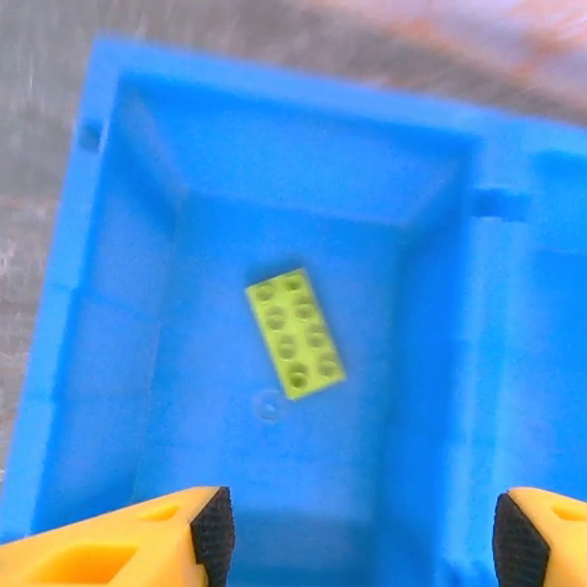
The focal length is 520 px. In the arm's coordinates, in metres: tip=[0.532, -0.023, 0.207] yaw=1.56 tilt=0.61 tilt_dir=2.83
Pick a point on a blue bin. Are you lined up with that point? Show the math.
Blue bin: pixel (503, 198)
Where the gripper would land if lowered straight down: (296, 429)
Gap right in the picture ~ 0.071 m
Gap up in the picture ~ 0.092 m
Picture right, in the arm's axes = (cos(yaw), sin(yaw)) = (cos(1.56), sin(1.56)) = (0.011, 1.000)
Picture up, in the arm's axes = (-sin(yaw), cos(yaw)) = (-1.000, 0.011)
Move = gap right * picture right + gap up * picture up = 0.071 * (0.011, 1.000) + 0.092 * (-1.000, 0.011) = (-0.091, 0.072) m
New position = tip + move = (0.532, -0.023) + (-0.091, 0.072) = (0.441, 0.049) m
Distance to move = sqrt((-0.091)**2 + 0.072**2) = 0.116 m
Lined up (within 0.02 m)? 0.116 >= 0.02, so no
